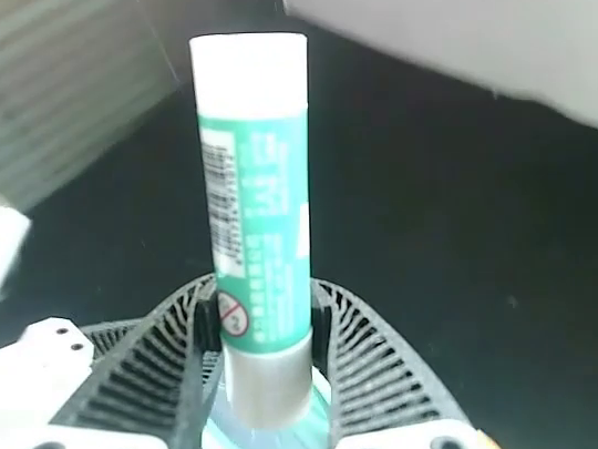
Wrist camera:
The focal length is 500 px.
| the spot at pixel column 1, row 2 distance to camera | 0.575 meters |
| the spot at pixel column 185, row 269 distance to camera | 0.527 meters |
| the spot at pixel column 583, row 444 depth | 0.347 meters |
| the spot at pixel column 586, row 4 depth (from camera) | 0.499 meters |
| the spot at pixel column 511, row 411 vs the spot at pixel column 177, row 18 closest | the spot at pixel column 511, row 411 |
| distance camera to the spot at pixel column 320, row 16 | 0.792 meters |
